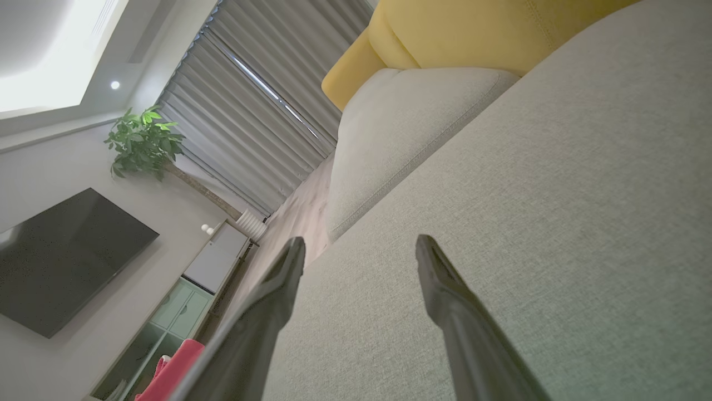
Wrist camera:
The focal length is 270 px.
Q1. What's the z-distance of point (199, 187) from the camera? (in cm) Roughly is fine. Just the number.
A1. 328

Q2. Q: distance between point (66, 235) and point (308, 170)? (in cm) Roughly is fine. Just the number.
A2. 257

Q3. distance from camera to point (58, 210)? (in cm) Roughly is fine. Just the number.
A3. 208

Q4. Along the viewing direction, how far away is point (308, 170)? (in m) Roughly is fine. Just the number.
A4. 3.88

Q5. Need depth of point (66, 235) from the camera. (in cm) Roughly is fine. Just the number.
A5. 202

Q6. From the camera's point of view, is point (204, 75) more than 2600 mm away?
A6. Yes.

